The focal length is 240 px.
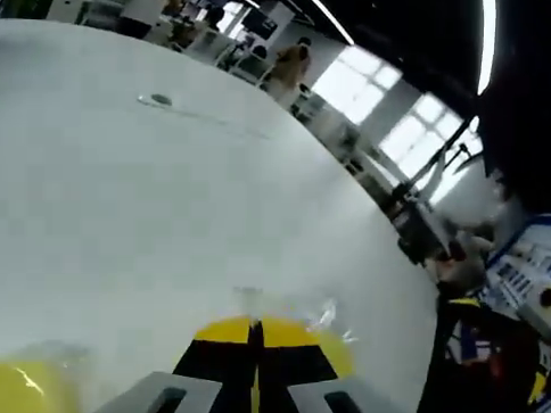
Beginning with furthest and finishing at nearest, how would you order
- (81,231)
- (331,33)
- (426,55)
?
(331,33)
(426,55)
(81,231)

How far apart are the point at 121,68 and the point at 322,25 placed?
19.047 feet

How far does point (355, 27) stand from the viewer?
3.64 meters

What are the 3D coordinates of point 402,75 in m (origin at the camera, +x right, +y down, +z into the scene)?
(2.517, -2.505, 3.704)

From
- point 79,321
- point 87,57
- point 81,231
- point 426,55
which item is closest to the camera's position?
point 79,321

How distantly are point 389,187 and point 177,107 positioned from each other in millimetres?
1896

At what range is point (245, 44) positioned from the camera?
2.82 m

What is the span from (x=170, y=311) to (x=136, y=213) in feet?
0.28

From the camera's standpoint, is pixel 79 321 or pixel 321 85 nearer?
pixel 79 321

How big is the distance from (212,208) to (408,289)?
1.435ft

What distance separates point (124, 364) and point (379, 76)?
5167mm

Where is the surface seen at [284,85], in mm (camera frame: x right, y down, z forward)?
(146, -1719, 3143)

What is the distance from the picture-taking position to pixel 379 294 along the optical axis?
339mm

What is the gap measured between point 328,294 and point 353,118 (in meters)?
4.66

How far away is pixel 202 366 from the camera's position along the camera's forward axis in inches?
2.46

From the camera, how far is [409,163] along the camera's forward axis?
3755 millimetres

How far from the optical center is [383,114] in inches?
157.02

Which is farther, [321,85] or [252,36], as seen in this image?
[321,85]

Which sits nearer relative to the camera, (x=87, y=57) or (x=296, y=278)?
(x=296, y=278)

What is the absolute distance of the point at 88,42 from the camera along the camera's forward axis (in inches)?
13.41

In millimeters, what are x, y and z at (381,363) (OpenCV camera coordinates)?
(129, 183, 220)

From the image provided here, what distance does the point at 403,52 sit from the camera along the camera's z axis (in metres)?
3.24

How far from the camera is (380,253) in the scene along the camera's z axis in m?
0.47
